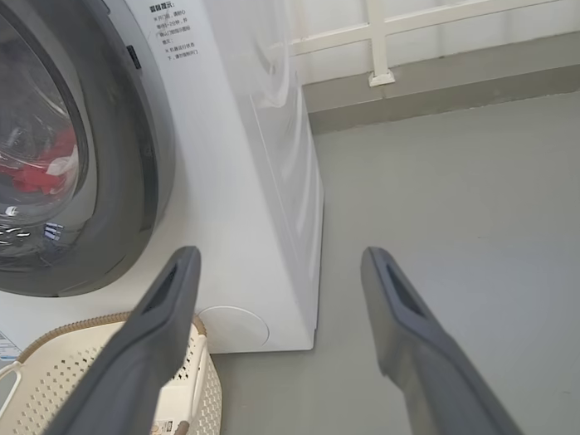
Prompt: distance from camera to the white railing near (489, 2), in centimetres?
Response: Its depth is about 94.0 centimetres.

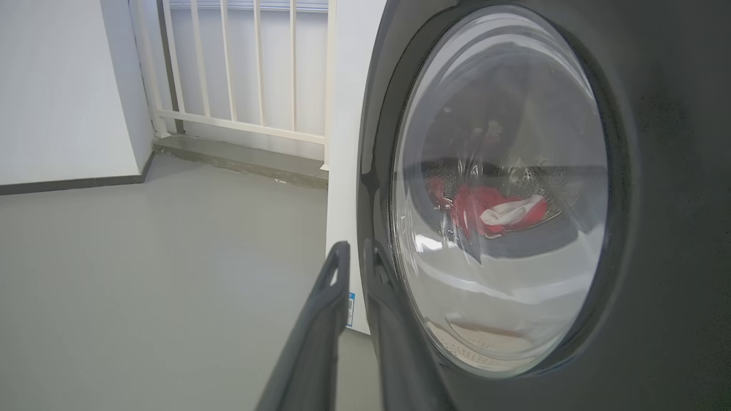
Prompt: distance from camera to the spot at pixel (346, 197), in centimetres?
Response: Its depth is about 47.8 centimetres.

